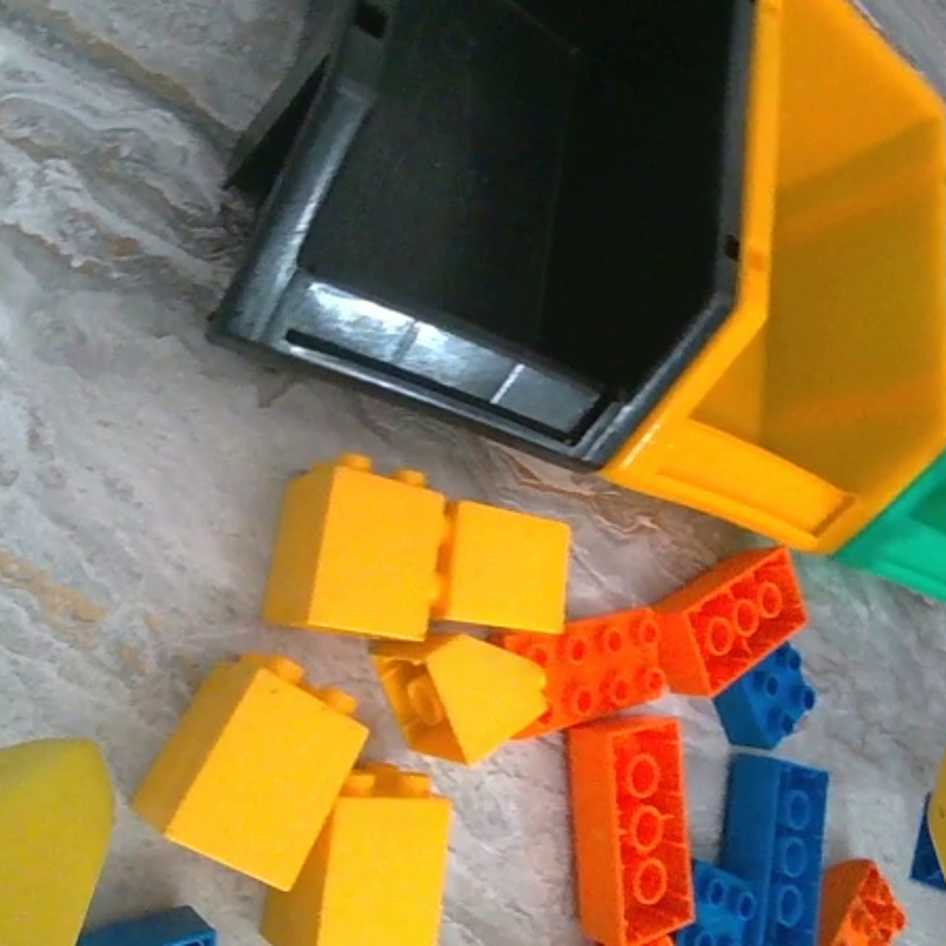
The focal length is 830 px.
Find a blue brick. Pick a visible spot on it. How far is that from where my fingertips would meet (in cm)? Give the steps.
Where the fingertips would meet: at (519, 786), depth ≈ 9.3 cm
Blue brick: at (776, 799), depth ≈ 29.3 cm
Forward = object depth - fingertip depth = 29.3 - 9.3 = 20.0 cm
Right of the fingertips ≈ 9.4 cm
Down from the fingertips ≈ 8.0 cm
Distance = sqrt(forward^2 + right^2 + down^2) = sqrt(20.0^2 + 9.4^2 + 8.0^2) = 23.5 cm
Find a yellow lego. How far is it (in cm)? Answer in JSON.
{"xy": [242, 785], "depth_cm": 17.5}
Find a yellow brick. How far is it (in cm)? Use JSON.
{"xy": [463, 694], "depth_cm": 21.1}
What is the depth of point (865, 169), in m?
0.34
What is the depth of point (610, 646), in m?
0.27
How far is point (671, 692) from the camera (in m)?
0.29
